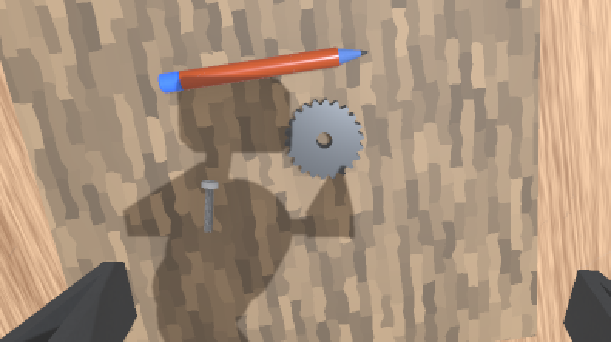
The marker at (256, 68) sits 11.0in from the gripper's fingertips.
Along the gripper's pointing direction, the gear at (324, 154) lies ahead of the fingertips by 9.9in.
The TCP must translate sideways to align with the gear at (324, 154), by 0.8in left.
The bolt at (209, 202) lies at roughly 14.4in from the camera.
The forward distance from the fingertips along the approach axis to the surface at (414, 241) is 10.4in.
